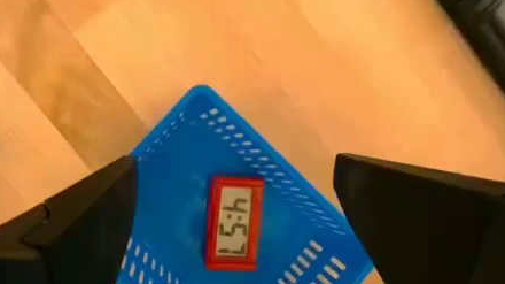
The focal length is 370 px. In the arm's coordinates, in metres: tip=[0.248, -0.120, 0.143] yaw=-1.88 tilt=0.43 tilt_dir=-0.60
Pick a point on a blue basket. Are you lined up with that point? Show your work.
Blue basket: at (203, 144)
Spot straight below the gripper: (193, 148)
Error right in the picture ≈ 0.008 m
Error up in the picture ≈ 0.002 m
Picture right, in the arm's axes = (cos(yaw), sin(yaw)) = (cos(-1.88), sin(-1.88)) = (-0.304, -0.953)
Picture up, in the arm's axes = (-sin(yaw), cos(yaw)) = (0.953, -0.304)
Move = error right × picture right + error up × picture up = 0.008 × (-0.304, -0.953) + 0.002 × (0.953, -0.304) = (-0.001, -0.008) m
Goal = tip + move = (0.248, -0.120) + (-0.001, -0.008) = (0.247, -0.128) m
Distance to move = √((-0.001)² + (-0.008)²) = 0.008 m
Lined up (within 0.02 m)? 0.008 < 0.02, so yes
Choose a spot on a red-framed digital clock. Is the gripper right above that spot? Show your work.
Red-framed digital clock: at (237, 191)
Spot straight below the gripper: (193, 148)
Error right in the picture ≈ 0.029 m
Error up in the picture ≈ -0.029 m
Picture right, in the arm's axes = (cos(yaw), sin(yaw)) = (cos(-1.88), sin(-1.88)) = (-0.304, -0.953)
Picture up, in the arm's axes = (-sin(yaw), cos(yaw)) = (0.953, -0.304)
Move = error right × picture right + error up × picture up = 0.029 × (-0.304, -0.953) + (-0.029) × (0.953, -0.304) = (-0.036, -0.019) m
Goal = tip + move = (0.248, -0.120) + (-0.036, -0.019) = (0.212, -0.139) m
Distance to move = √((-0.036)² + (-0.019)²) = 0.041 m
Lined up (within 0.02 m)? 0.041 ≥ 0.02, so no
